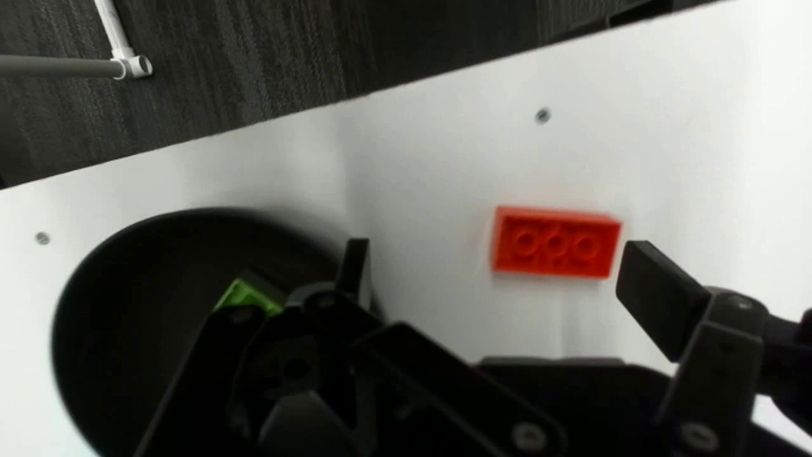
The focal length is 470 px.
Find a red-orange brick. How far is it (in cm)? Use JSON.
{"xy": [556, 244], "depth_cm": 25.9}
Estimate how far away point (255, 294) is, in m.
0.256
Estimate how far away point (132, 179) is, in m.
0.269
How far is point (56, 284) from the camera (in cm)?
29.0
